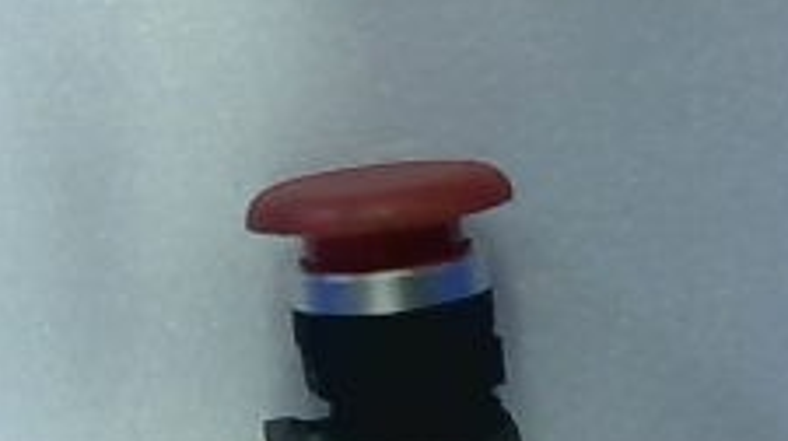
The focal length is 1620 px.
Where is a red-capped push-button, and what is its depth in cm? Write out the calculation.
Pixel: (369, 218)
Edges: (261, 231), (498, 204)
Size in pixels = sqrt((498 - 261)^2 + (231 - 204)^2) = 239 px
Actual size: about 3.3 cm
Depth = focal length * actual size / size in pixels = 1620 * 3.3 / 239 = 22.4 cm
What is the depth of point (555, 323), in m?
0.254
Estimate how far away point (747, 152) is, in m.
0.250
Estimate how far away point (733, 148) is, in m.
0.250
